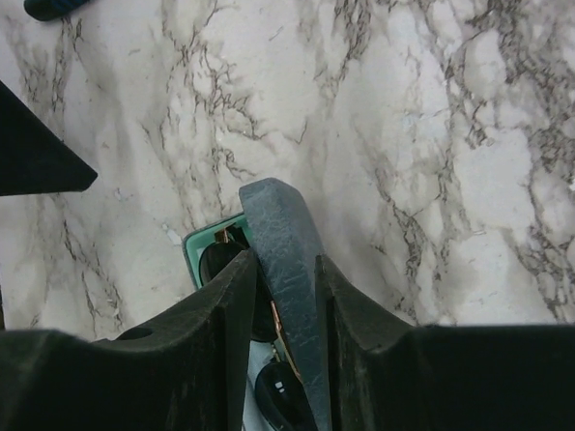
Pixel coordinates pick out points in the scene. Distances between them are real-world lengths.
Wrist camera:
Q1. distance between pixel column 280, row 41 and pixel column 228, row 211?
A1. 11.6 centimetres

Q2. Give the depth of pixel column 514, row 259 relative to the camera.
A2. 20.8 centimetres

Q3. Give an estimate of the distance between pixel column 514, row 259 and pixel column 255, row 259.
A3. 15.0 centimetres

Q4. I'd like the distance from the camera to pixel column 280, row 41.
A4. 24.6 centimetres

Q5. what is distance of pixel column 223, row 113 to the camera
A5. 25.4 centimetres

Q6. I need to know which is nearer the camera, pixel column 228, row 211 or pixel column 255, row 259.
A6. Pixel column 255, row 259

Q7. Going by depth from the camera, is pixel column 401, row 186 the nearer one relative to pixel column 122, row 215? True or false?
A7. True

